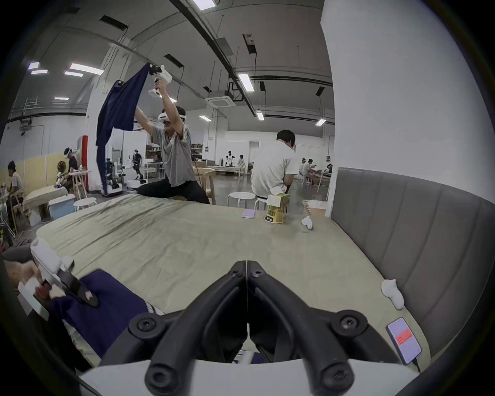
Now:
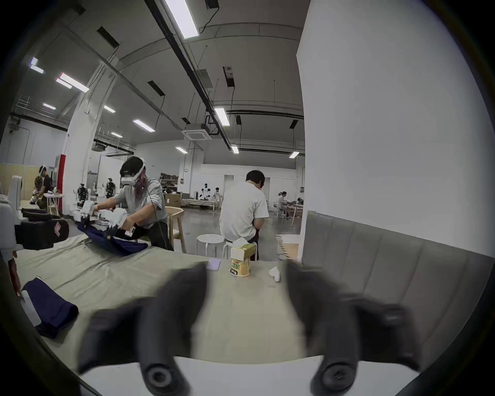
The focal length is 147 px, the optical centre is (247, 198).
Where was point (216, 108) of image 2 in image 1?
[239, 74]
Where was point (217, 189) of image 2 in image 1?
[241, 156]
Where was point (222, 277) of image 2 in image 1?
[259, 223]
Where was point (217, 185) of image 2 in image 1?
[241, 152]
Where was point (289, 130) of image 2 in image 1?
[315, 97]
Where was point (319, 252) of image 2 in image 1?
[349, 204]
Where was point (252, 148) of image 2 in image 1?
[277, 114]
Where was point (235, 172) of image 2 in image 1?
[260, 138]
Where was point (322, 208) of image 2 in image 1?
[352, 167]
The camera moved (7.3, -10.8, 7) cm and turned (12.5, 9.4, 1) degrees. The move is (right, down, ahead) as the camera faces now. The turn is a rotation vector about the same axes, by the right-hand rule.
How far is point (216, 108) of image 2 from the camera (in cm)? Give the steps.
Same point in image 1: (239, 74)
Lens distortion: too large to triangulate
Estimated depth ≈ 377.1 cm
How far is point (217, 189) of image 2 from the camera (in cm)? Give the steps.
Same point in image 1: (241, 156)
Lens distortion: small
With the camera's turn undone = (241, 156) rotated by (-12.5, -9.4, -1) degrees = (217, 189)
Shift in x = 217 - 217 = 0 px, too small to triangulate
Estimated depth ≈ 893.0 cm
